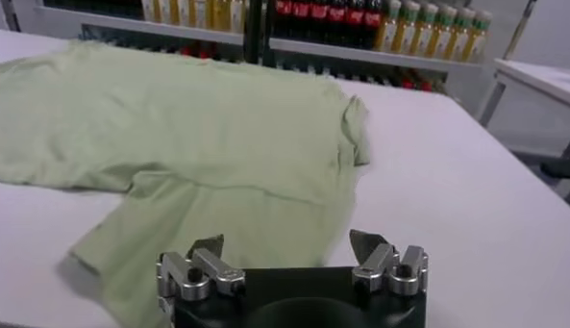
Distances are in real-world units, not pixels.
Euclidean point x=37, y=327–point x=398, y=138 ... 436 mm.
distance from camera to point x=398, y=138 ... 460 mm.
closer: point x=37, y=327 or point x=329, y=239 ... Point x=37, y=327.
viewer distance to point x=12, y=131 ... 346 mm.
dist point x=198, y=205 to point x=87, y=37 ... 1678 mm.
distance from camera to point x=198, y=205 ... 287 mm.
